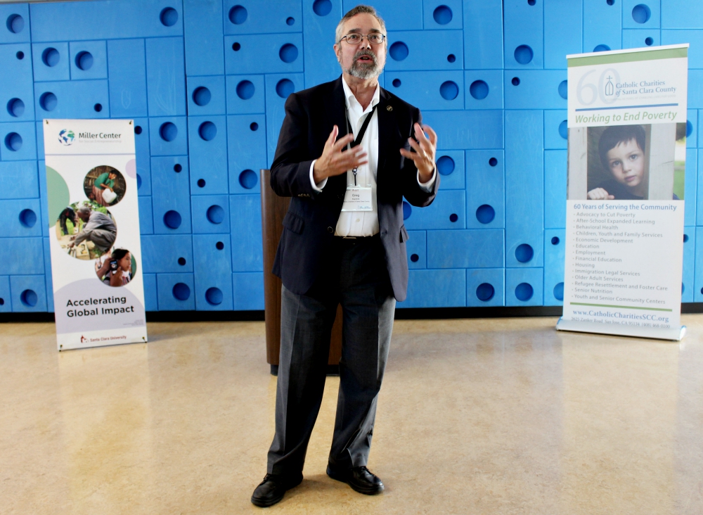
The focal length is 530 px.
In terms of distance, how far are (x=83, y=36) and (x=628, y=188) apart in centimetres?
467

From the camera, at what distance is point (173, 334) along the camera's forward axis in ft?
14.2

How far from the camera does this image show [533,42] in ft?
14.7

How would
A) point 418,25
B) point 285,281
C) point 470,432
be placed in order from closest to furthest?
point 285,281, point 470,432, point 418,25

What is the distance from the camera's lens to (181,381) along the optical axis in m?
3.18

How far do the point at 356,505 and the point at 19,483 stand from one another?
4.36ft

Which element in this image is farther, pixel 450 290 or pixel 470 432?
pixel 450 290

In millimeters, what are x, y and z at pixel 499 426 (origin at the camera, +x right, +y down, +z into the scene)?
(697, 793, 2480)

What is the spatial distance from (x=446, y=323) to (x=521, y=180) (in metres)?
1.39

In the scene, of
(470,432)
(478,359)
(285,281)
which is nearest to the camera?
(285,281)

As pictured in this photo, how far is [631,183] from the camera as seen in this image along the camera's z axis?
3.92 meters

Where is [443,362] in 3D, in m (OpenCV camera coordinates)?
(0.60, 0.69, 3.44)

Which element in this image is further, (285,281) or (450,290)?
(450,290)

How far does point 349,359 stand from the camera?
1.89 m

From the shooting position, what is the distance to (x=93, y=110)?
15.2 feet

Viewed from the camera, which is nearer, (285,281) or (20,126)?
(285,281)

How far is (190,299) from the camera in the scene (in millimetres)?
4785

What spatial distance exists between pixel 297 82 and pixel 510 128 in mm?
1865

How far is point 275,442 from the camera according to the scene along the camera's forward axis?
1.91m

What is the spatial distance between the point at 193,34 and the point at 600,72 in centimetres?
332

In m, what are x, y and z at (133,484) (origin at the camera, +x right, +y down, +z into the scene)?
(-0.84, 0.87, 2.03)

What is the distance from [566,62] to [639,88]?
0.82 m

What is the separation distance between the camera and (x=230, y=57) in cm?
453
